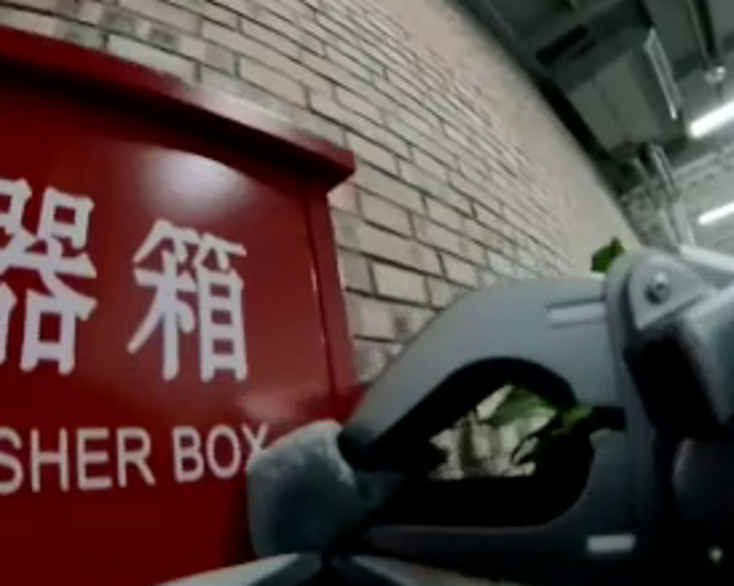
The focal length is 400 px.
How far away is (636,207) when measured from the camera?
150.47 inches

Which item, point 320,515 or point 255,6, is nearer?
point 320,515

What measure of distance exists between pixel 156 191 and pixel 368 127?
626 millimetres

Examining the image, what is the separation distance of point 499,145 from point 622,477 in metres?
1.34

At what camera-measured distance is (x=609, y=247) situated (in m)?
0.39

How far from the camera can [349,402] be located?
0.18m

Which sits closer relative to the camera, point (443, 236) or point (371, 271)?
point (371, 271)

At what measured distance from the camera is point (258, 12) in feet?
2.06

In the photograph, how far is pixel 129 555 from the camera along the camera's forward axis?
0.09 m

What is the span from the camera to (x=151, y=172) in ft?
0.48

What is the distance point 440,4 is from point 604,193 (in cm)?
215.7

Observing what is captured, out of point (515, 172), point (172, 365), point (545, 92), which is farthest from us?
point (545, 92)

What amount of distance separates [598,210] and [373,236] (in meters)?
2.44

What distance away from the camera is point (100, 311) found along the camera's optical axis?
113mm

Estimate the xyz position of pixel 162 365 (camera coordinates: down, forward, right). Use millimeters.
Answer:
(23, 121, -68)

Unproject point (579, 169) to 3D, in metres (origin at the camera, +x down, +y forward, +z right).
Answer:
(-0.810, 2.518, 1.368)

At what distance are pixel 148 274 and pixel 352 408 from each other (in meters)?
0.10

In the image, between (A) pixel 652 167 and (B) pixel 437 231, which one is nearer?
(B) pixel 437 231

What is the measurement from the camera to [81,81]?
0.430ft

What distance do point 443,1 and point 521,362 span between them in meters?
2.17

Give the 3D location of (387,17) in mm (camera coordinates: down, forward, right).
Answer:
(-773, 1060, 74)

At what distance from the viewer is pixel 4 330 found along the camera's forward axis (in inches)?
3.50

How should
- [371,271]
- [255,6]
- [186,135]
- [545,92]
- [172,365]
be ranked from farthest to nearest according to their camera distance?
[545,92] > [255,6] > [371,271] > [186,135] > [172,365]
